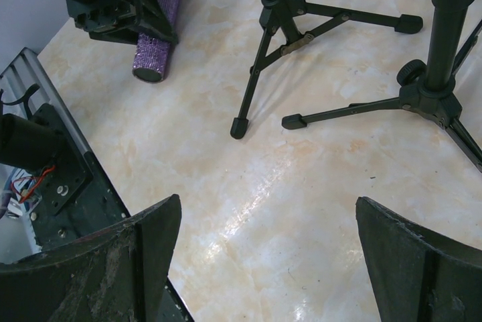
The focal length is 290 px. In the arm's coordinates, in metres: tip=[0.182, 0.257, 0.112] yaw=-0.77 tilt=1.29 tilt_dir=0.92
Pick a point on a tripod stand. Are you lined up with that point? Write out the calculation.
Tripod stand: at (426, 98)
Spot straight below the gripper: (317, 233)
Gap right in the image ≈ 0.092 m
Gap up in the image ≈ 0.078 m
Image right, in the arm's axes = (cos(yaw), sin(yaw)) = (cos(-0.77), sin(-0.77)) = (0.718, -0.696)
Image up, in the arm's axes = (-sin(yaw), cos(yaw)) = (0.696, 0.718)
Move = gap right × image right + gap up × image up = 0.092 × (0.718, -0.696) + 0.078 × (0.696, 0.718) = (0.120, -0.008) m
Target = tip + move = (0.182, 0.257) + (0.120, -0.008) = (0.302, 0.249) m
Distance to move = √(0.120² + (-0.008)²) = 0.120 m
Lined up (within 0.02 m)? 0.120 ≥ 0.02, so no
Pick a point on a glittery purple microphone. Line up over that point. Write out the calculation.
Glittery purple microphone: at (152, 49)
Spot straight below the gripper: (317, 233)
Gap right in the image ≈ -0.186 m
Gap up in the image ≈ 0.226 m
Image right, in the arm's axes = (cos(yaw), sin(yaw)) = (cos(-0.77), sin(-0.77)) = (0.718, -0.696)
Image up, in the arm's axes = (-sin(yaw), cos(yaw)) = (0.696, 0.718)
Move = gap right × image right + gap up × image up = -0.186 × (0.718, -0.696) + 0.226 × (0.696, 0.718) = (0.024, 0.292) m
Target = tip + move = (0.182, 0.257) + (0.024, 0.292) = (0.206, 0.549) m
Distance to move = √(0.024² + 0.292²) = 0.293 m
Lined up already (within 0.02 m)? 0.293 ≥ 0.02, so no
